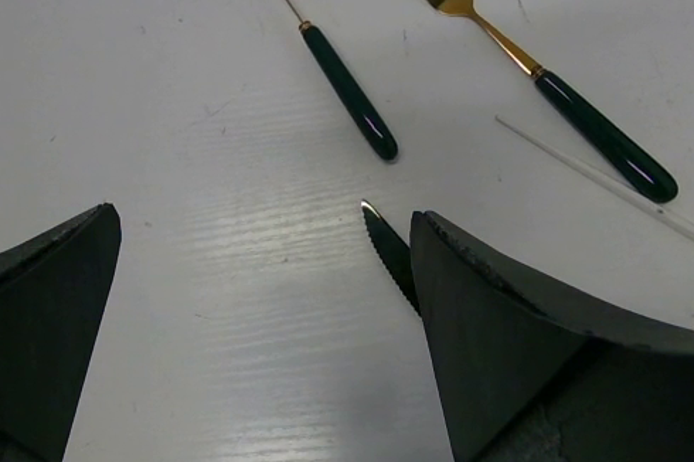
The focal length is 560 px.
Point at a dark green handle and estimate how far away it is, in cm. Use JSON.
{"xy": [630, 160], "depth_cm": 26.4}
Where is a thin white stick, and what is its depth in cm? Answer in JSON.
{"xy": [680, 224], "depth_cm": 26.0}
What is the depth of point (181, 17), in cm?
32.5
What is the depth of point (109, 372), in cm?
28.5
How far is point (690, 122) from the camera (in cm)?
27.0
